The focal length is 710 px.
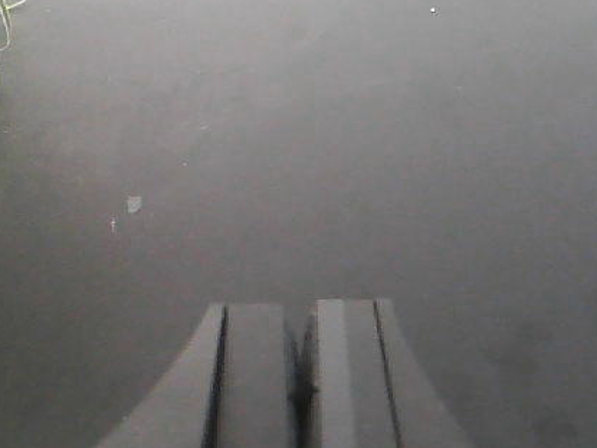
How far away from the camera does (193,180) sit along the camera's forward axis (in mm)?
388

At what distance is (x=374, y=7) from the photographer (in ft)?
1.75

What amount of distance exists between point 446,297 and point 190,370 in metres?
0.22

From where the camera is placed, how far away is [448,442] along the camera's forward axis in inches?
3.17

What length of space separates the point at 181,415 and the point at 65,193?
33.5 centimetres

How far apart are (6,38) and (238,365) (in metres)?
0.56

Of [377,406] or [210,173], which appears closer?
[377,406]

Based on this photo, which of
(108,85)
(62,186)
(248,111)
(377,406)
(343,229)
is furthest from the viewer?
(108,85)

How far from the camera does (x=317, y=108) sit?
42.9 cm

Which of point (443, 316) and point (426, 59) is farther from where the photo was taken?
point (426, 59)

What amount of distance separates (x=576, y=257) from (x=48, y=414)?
0.728 feet

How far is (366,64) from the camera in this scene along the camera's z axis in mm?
463

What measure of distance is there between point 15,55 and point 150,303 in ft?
1.07

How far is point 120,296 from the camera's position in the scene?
0.33 meters

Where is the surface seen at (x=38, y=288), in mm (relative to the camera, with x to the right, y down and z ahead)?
(-121, 30, 336)

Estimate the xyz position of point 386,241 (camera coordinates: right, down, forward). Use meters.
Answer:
(0.041, 0.008, 0.328)

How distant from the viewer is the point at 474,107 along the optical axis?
407mm

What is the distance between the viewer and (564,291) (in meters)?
0.29

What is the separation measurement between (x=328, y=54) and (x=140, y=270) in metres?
0.22

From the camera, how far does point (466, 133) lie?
1.268 ft

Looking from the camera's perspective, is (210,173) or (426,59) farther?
(426,59)

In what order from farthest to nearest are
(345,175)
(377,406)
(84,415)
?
1. (345,175)
2. (84,415)
3. (377,406)

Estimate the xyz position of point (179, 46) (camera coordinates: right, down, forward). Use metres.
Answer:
(-0.090, -0.133, 0.526)
